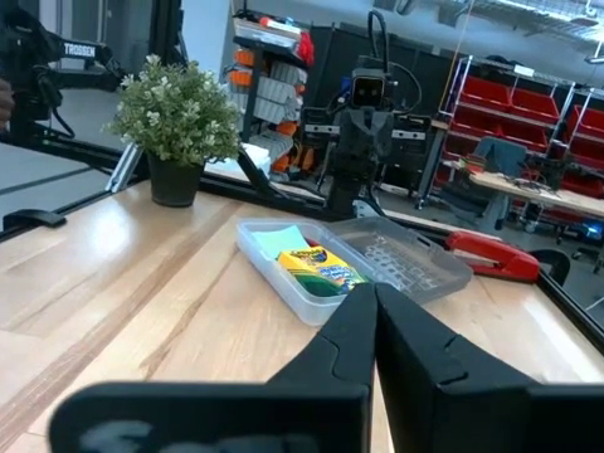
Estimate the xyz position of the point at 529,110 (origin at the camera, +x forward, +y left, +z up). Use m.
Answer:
(4.149, -2.419, 1.240)

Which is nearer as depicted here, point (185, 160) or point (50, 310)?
point (50, 310)

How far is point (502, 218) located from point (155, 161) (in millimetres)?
2981

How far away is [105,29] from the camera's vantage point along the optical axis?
4912 mm

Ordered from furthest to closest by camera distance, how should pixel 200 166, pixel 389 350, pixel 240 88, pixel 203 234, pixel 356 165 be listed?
1. pixel 240 88
2. pixel 356 165
3. pixel 200 166
4. pixel 203 234
5. pixel 389 350

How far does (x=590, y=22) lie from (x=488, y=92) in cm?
140.5

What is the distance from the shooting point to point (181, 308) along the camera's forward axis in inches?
16.05

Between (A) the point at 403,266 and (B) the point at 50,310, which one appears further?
(A) the point at 403,266

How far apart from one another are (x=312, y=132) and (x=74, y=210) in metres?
0.341

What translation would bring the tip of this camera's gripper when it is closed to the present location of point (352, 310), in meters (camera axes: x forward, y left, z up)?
(-0.022, 0.008, 0.001)

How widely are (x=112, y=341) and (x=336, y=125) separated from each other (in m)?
0.397

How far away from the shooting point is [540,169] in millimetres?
2956

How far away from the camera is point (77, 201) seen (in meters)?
0.591

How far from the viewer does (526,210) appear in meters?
4.400

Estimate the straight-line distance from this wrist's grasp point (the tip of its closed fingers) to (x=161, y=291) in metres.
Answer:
0.363

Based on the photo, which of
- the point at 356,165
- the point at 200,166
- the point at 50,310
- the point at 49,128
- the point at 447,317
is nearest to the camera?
the point at 50,310

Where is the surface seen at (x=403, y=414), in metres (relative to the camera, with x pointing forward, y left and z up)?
(0.074, -0.019, -0.035)

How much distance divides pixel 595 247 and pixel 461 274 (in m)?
4.389

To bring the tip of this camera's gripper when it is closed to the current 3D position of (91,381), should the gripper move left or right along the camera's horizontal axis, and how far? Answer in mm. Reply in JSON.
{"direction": "left", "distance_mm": 170}

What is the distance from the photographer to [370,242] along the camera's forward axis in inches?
25.67

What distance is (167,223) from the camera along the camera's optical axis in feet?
1.952

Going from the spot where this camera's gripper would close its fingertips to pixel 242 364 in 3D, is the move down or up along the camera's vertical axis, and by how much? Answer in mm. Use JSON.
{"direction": "down", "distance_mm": 99}

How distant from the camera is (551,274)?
2.376ft

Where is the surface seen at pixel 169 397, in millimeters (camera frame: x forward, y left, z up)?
(36, 11, -15)

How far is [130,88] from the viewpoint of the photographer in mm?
577

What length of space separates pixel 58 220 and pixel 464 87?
450.5cm
